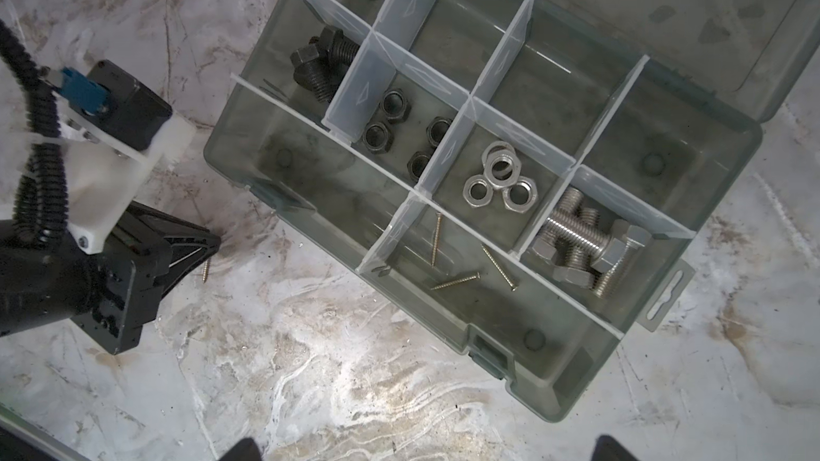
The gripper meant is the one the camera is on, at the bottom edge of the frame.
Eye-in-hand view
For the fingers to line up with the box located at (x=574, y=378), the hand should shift 10 cm to the right.
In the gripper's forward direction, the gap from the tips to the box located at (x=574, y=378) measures 11 cm.
